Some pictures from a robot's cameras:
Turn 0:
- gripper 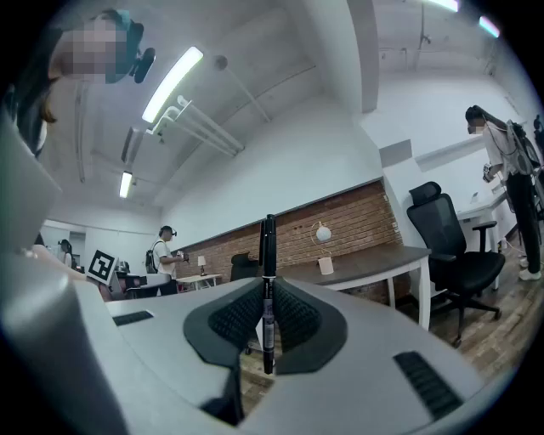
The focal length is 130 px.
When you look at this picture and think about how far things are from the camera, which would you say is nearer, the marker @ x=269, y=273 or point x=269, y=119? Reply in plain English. The marker @ x=269, y=273 is nearer the lens.
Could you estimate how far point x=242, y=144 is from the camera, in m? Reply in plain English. It's about 2.26 metres away.
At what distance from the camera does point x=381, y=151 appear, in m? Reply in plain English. About 0.95 metres.
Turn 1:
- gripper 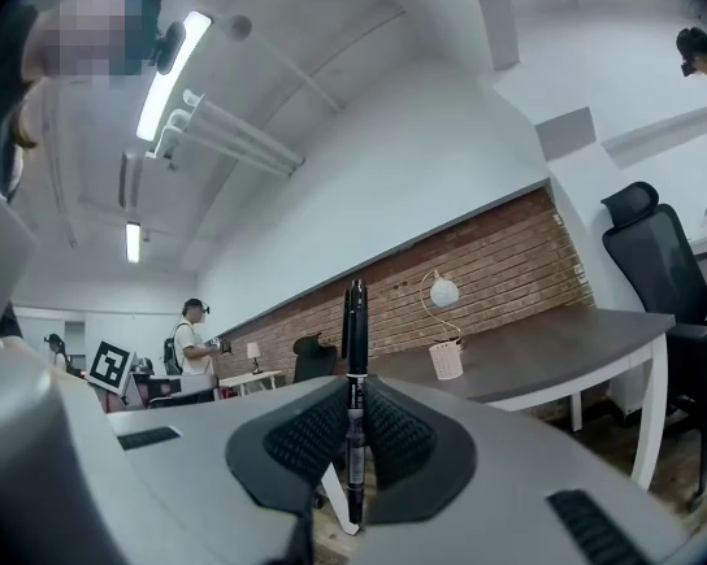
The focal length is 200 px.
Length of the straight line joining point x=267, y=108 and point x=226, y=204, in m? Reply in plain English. Just about 1.64 metres.
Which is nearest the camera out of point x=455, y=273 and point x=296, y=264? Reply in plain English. I'd say point x=455, y=273.
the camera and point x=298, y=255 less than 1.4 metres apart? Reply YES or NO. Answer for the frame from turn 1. NO
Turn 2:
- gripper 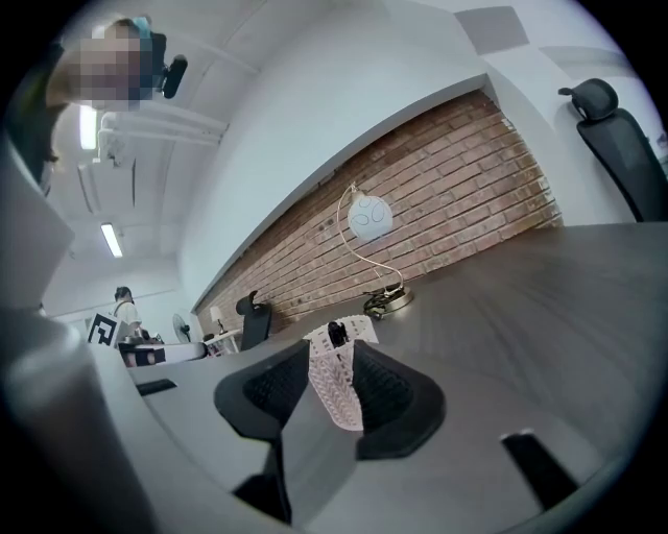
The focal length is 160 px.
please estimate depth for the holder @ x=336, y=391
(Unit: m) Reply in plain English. I'd say 0.13 metres.
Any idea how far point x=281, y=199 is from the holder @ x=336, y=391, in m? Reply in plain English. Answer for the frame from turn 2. Roughly 0.96 metres in a straight line.
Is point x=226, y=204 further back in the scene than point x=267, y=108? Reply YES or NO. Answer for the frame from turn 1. YES
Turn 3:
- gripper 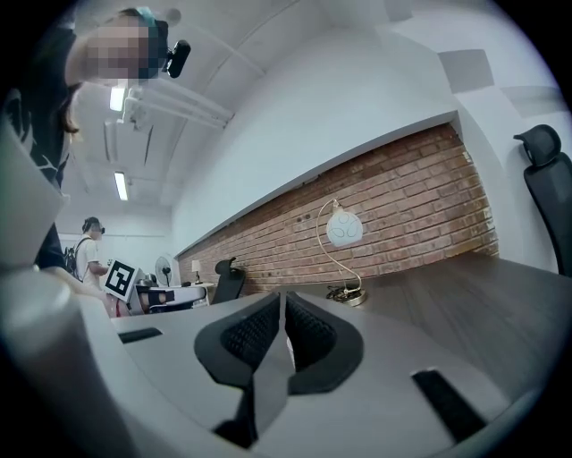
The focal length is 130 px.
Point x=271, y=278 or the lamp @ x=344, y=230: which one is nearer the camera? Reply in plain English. The lamp @ x=344, y=230 is closer to the camera.
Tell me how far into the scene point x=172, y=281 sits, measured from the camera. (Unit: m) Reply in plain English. Point x=172, y=281 sits about 3.33 metres away.
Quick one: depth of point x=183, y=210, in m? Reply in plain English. Point x=183, y=210 sits about 2.60 metres away.
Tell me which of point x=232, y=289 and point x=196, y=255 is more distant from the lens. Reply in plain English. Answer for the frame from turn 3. Point x=196, y=255 is deeper.
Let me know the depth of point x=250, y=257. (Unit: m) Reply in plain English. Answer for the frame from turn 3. I'd say 1.27 metres.
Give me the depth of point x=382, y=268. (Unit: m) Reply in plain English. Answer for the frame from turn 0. 0.52 metres from the camera.
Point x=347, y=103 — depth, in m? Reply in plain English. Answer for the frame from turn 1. Approximately 1.67 metres.
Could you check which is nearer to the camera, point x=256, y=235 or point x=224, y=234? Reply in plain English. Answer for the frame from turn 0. Should be point x=256, y=235.
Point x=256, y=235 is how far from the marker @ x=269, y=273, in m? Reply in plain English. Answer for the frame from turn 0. I get 1.83 metres.
